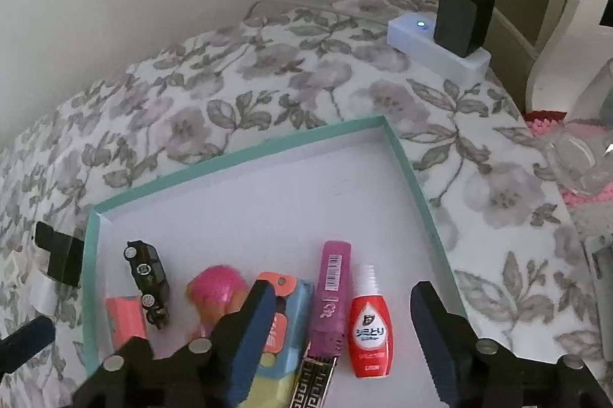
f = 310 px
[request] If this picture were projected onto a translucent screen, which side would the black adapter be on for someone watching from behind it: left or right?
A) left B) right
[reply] A
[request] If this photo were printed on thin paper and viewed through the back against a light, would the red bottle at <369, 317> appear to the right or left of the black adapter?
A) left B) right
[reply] B
